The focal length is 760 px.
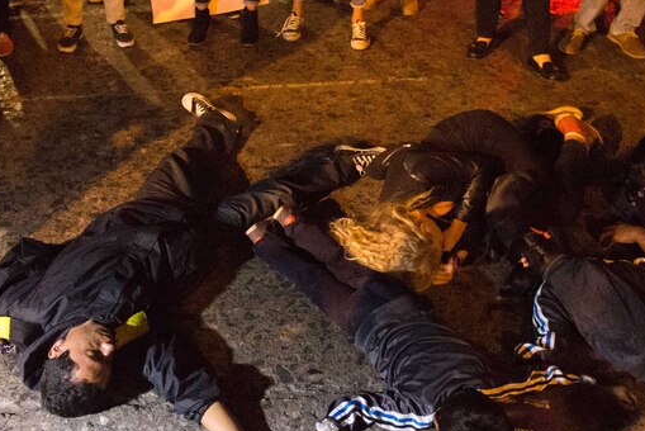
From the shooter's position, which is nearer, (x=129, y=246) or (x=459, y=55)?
(x=129, y=246)

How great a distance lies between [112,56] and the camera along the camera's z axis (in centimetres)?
512

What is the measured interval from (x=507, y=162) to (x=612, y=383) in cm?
109

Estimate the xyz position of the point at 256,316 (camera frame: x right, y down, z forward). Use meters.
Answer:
(-0.29, 0.44, 3.38)

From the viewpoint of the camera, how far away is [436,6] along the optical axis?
594 centimetres

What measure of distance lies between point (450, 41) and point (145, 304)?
336 cm

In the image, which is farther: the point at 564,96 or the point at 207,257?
the point at 564,96

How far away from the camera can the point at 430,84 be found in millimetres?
4945

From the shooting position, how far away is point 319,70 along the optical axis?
16.6 feet

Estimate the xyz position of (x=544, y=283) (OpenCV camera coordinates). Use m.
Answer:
(0.91, 0.28, 3.19)

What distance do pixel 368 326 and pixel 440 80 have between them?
2392 millimetres

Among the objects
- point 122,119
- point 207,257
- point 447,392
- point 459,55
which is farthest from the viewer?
point 459,55

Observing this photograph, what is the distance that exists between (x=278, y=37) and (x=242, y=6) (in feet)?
1.19

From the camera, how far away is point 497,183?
363 cm

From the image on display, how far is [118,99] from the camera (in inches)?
183

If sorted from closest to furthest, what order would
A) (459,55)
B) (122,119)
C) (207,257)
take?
1. (207,257)
2. (122,119)
3. (459,55)

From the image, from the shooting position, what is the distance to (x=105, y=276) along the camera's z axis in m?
2.99

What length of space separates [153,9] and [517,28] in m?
2.72

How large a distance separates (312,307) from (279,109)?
1600mm

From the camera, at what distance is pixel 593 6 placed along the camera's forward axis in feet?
17.3

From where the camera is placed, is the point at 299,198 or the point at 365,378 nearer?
the point at 365,378

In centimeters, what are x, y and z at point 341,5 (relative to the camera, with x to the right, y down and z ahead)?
(15, -166, 591)

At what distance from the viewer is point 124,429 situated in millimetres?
2910
